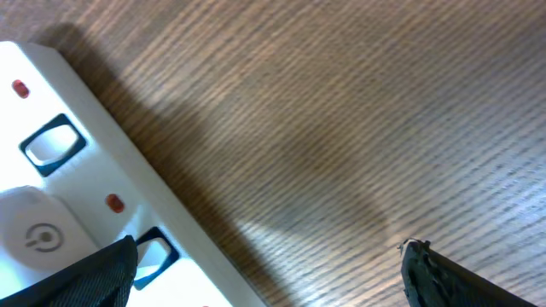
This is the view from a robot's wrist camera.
Find the depth of point (392, 266).
It's roughly 4.2 in from the lens.
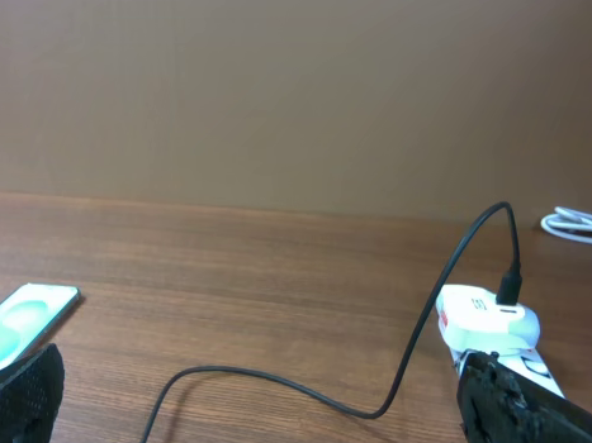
Find the depth of point (51, 72).
It's roughly 22.7 in from the lens.
